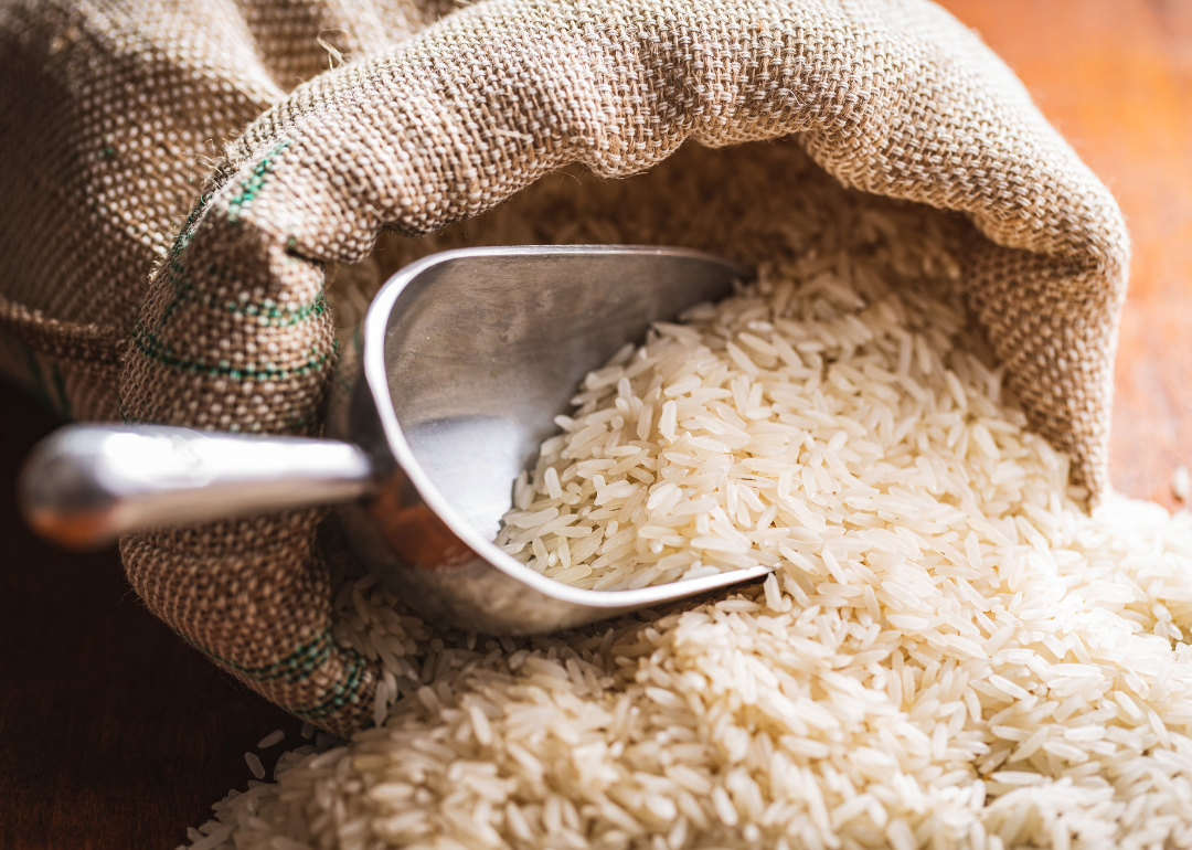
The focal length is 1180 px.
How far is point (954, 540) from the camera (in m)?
0.259
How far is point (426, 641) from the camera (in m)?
0.250
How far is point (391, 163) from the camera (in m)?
0.227
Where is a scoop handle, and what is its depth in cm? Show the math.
Position in the image: (177, 479)
Edge pixels: (17, 487), (372, 465)
Apparent span = sqrt((372 - 17)**2 + (487 - 465)**2) = 356 px
Physical span ~ 5.4 cm
Distance from the camera = focal length * physical span / apparent span = 1180 * 5.4 / 356 = 17.9 cm
